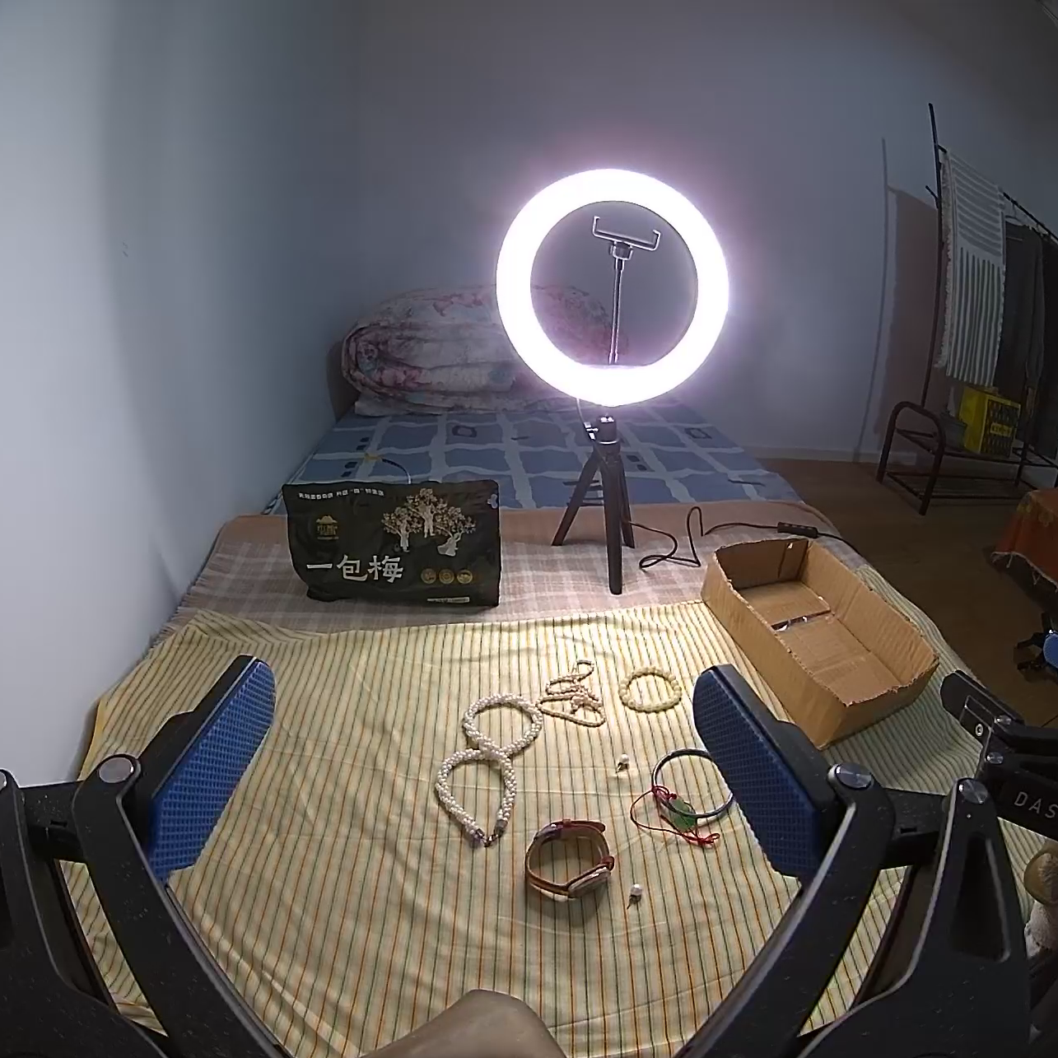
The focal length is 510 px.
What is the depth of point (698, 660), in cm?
46.6
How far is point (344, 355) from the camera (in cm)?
121.5
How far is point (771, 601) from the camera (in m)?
0.532
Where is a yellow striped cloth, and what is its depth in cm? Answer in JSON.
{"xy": [347, 908], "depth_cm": 26.0}
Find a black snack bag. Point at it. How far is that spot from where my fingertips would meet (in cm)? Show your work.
Where the fingertips would meet: pixel (477, 651), depth: about 13.1 cm
Black snack bag: pixel (361, 540), depth: about 54.7 cm
Forward = object depth - fingertip depth = 54.7 - 13.1 = 41.6 cm
Right of the fingertips: about -12.8 cm
Down from the fingertips: about -1.2 cm
Straight-line distance = sqrt(forward^2 + right^2 + down^2) = sqrt(41.6^2 + (-12.8)^2 + (-1.2)^2) = 43.5 cm
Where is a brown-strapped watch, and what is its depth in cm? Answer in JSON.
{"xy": [561, 830], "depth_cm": 30.4}
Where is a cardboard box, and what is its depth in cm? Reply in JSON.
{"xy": [831, 648], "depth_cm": 45.1}
